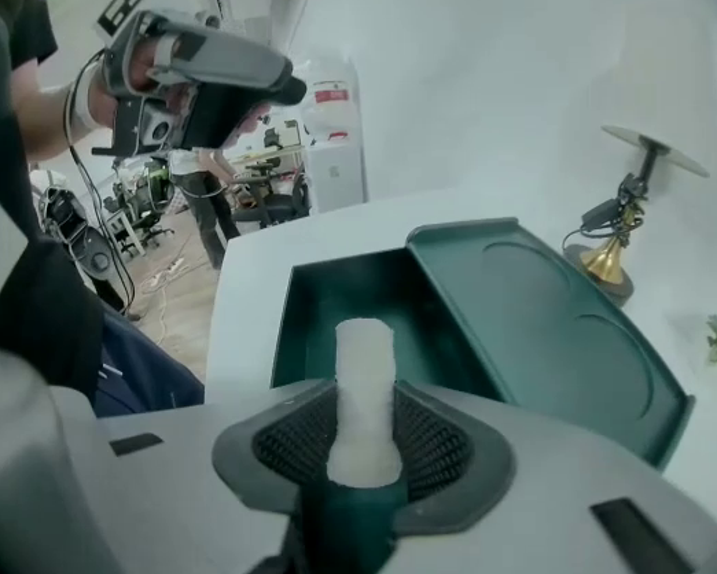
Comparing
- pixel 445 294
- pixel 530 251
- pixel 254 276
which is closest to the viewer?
pixel 445 294

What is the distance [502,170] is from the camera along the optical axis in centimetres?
39.4

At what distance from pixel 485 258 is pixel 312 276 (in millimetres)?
179

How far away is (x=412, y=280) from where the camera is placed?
9.28 inches

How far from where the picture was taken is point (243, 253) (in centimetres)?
35.9

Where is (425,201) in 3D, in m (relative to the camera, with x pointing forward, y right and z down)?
(0.486, 0.168, -0.218)

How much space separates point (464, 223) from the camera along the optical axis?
0.209 metres

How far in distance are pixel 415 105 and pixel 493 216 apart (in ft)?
1.634

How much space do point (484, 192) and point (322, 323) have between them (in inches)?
21.04

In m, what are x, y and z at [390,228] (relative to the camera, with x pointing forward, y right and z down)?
(0.392, 0.063, -0.114)

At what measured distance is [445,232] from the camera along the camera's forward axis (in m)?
0.205

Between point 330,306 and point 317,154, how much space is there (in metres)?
1.077

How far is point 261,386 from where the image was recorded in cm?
17.8

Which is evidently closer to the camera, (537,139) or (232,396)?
(232,396)

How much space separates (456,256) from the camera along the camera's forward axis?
0.187m

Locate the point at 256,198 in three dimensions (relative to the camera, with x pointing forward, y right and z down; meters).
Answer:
(1.405, -0.774, -0.656)

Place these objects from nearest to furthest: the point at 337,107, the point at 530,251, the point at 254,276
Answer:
the point at 530,251
the point at 254,276
the point at 337,107

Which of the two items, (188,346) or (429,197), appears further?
(188,346)

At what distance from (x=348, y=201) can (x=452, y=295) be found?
121.5 cm

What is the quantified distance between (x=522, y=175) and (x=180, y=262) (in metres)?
2.903

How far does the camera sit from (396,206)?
469mm

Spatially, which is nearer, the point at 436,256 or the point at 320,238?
the point at 436,256

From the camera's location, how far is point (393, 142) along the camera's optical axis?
29.97 inches
